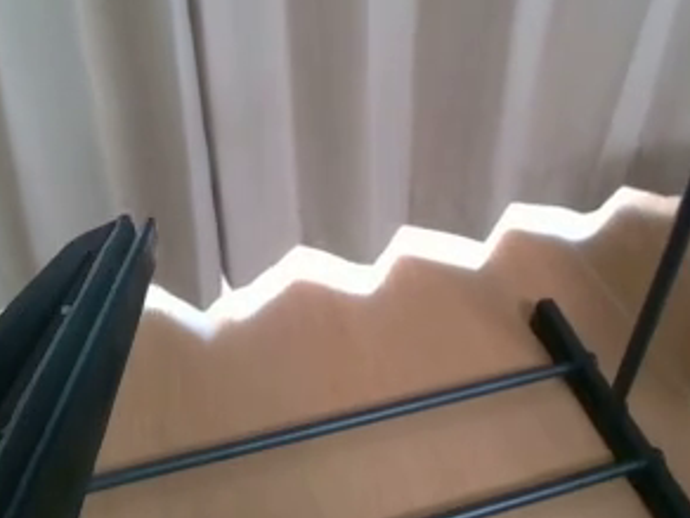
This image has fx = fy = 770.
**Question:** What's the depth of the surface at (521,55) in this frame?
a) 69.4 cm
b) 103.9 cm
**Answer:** b

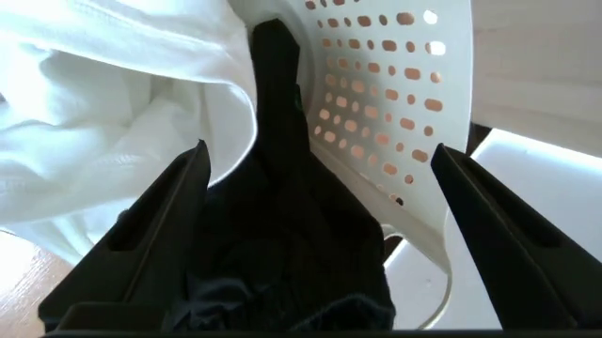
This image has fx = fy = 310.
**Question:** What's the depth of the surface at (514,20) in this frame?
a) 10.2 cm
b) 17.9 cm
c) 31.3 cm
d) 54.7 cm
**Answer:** d

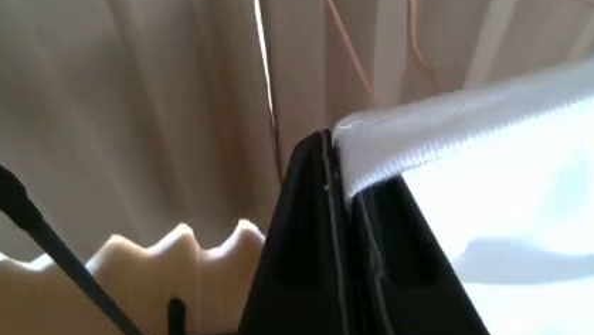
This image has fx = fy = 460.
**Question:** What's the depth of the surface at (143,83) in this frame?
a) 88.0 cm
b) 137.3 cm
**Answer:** a

